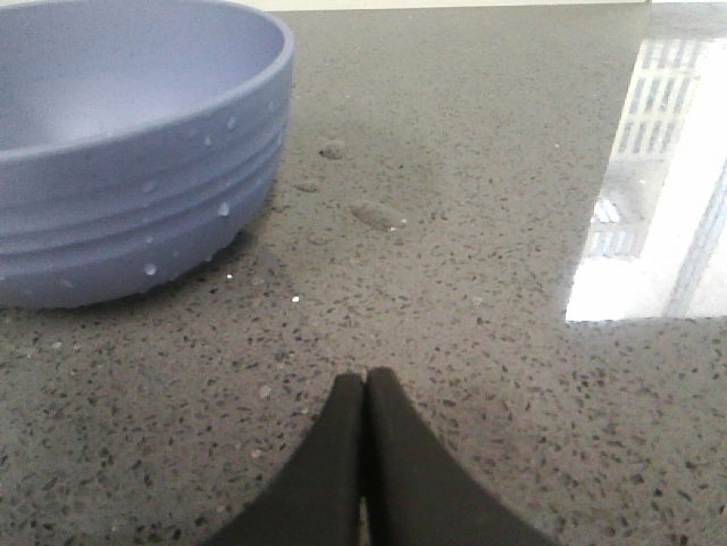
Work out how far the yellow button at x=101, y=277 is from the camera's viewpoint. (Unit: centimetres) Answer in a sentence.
This image doesn't seem to have a yellow button in it.

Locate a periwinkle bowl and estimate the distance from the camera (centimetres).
x=124, y=149, 12.4 centimeters

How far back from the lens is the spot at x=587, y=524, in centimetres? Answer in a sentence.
The camera depth at the spot at x=587, y=524 is 12.9 centimeters.

